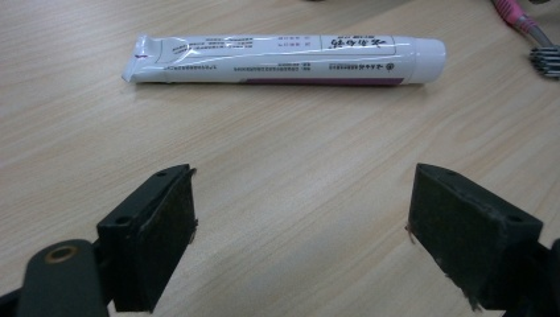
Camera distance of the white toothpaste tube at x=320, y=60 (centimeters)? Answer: About 17.3 centimeters from the camera.
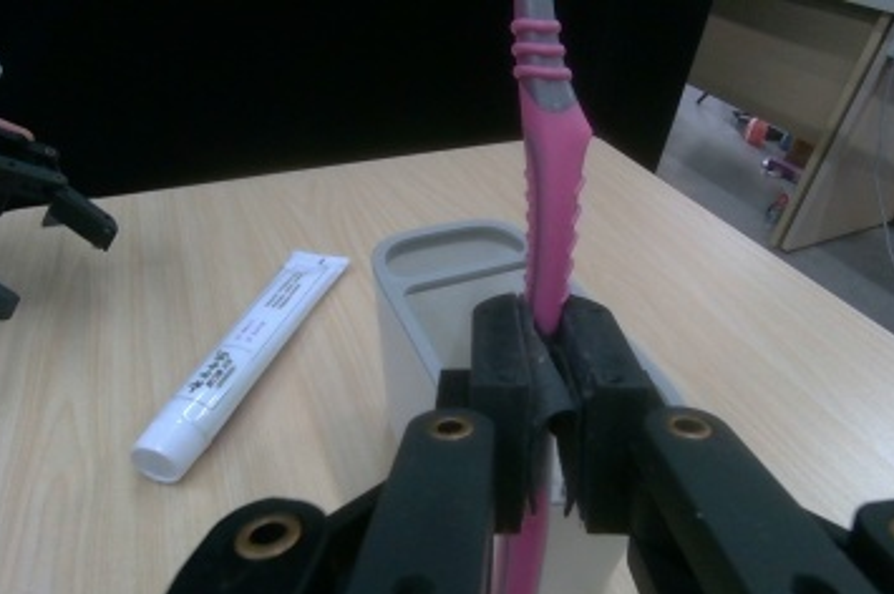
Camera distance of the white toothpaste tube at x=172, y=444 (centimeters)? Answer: About 25.8 centimeters from the camera.
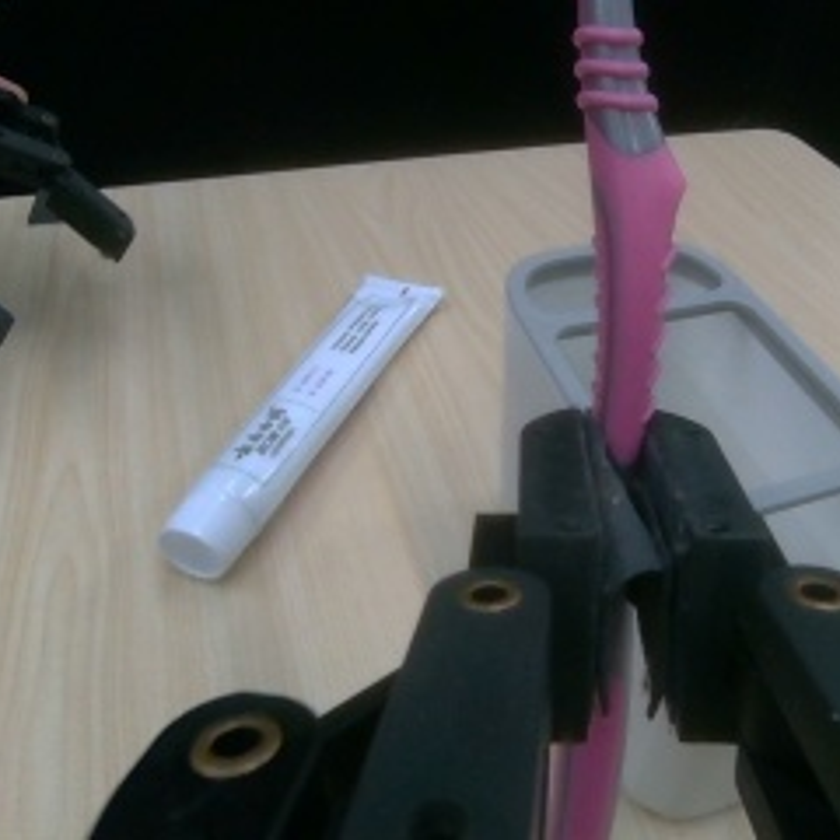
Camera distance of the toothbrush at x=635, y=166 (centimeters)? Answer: About 8.4 centimeters from the camera.
